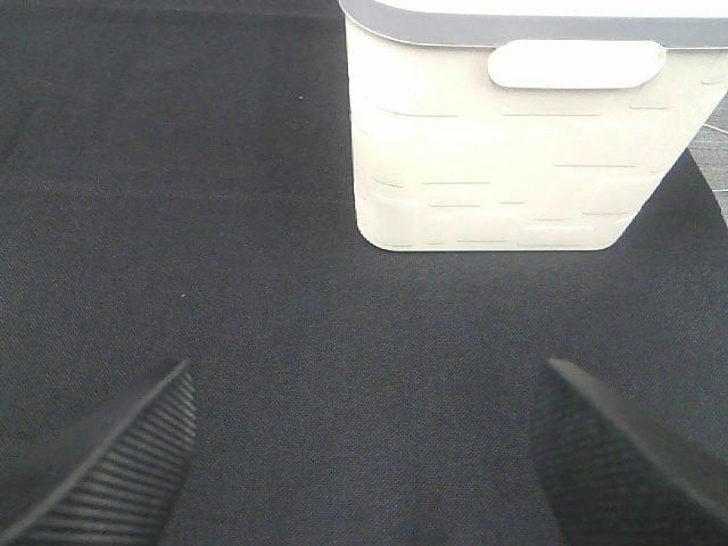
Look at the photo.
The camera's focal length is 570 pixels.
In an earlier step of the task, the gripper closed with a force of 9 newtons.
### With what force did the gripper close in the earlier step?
9 newtons

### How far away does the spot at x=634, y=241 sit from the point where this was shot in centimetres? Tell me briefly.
Depth: 47.3 cm.

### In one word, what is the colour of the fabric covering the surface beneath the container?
Black

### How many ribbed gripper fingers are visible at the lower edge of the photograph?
Two ribbed gripper fingers are visible.

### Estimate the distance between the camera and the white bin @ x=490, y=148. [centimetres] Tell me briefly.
Around 35.1 cm.

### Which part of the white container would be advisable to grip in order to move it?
Its rim or protruding handle

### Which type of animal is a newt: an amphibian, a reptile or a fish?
An amphibian

